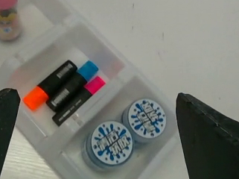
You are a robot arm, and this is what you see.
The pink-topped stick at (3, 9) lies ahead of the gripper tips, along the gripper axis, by 24.5 centimetres.
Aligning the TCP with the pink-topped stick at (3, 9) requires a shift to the left.
